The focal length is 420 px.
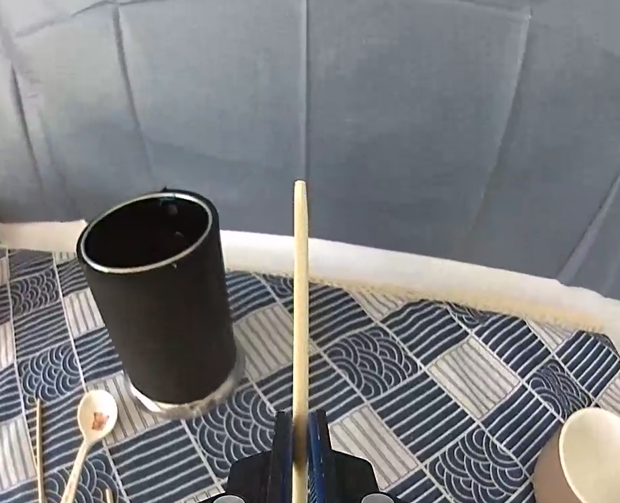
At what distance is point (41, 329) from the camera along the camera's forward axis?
0.404 meters

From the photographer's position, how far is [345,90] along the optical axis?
401 millimetres

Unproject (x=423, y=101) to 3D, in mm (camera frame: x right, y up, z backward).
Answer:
(115, 155, -392)

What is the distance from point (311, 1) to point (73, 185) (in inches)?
16.20

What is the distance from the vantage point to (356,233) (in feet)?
1.660

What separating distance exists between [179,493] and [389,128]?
15.59 inches

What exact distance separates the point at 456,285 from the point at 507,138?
0.199 meters

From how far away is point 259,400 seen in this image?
1.147 feet

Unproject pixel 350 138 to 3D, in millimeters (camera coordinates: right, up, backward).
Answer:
(43, 123, -432)

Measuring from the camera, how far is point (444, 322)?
0.422 m

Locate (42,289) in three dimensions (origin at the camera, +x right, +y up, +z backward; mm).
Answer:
(-348, -36, -458)

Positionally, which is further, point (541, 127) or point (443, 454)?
point (541, 127)

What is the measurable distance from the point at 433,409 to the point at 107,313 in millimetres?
288

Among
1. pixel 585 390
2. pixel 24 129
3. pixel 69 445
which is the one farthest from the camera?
pixel 24 129

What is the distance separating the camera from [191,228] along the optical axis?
32.8cm

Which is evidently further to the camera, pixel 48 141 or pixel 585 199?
pixel 48 141

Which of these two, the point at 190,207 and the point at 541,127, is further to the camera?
the point at 541,127

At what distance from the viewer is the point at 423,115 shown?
1.315 ft

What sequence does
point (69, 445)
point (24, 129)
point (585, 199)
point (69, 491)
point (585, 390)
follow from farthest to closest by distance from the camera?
point (24, 129)
point (585, 199)
point (585, 390)
point (69, 445)
point (69, 491)

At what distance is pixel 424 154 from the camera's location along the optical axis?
1.397 ft

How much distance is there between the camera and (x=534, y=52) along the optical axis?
332mm

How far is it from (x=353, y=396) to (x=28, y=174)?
56.8 cm

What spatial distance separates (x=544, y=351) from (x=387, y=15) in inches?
15.11
